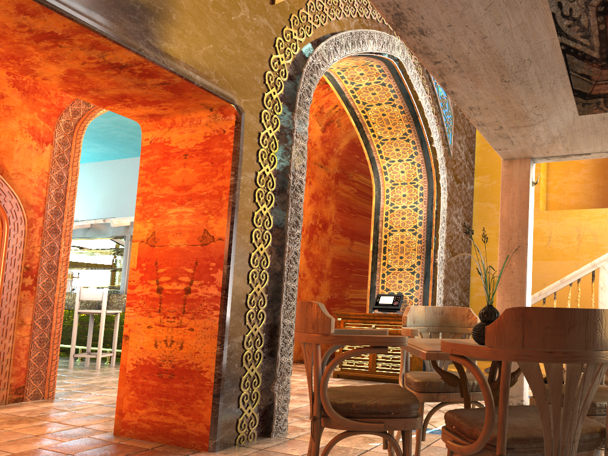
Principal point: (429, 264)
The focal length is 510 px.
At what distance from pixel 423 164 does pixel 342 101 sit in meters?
1.56

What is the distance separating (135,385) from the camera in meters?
4.24

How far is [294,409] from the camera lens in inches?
219

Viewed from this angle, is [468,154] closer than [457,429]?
No

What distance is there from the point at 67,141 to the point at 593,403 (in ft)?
21.0

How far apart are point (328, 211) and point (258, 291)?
6.88 m

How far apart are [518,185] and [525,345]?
8.66 ft

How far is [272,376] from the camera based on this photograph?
4480 mm

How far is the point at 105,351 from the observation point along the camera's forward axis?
9.37 meters

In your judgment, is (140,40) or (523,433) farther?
(140,40)

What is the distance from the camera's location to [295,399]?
6.11 meters

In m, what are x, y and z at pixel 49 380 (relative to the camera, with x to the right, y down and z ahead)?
(-4.23, 1.32, 5.71)

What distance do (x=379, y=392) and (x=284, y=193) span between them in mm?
2425

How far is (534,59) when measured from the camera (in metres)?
2.76

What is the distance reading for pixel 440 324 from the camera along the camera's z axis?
4.10 meters

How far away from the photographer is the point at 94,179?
12236 millimetres

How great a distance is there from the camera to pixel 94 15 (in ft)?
9.77

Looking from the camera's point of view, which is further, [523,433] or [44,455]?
[44,455]

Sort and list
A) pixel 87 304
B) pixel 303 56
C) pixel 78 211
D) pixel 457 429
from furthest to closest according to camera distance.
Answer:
pixel 78 211, pixel 87 304, pixel 303 56, pixel 457 429

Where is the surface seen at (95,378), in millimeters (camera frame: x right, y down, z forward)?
(-4727, 1643, 7273)

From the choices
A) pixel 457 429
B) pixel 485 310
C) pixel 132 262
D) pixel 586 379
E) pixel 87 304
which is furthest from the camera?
pixel 87 304

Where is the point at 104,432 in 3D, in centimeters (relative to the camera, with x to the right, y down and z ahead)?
(-275, 145, 436)

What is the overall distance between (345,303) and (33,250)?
263 inches
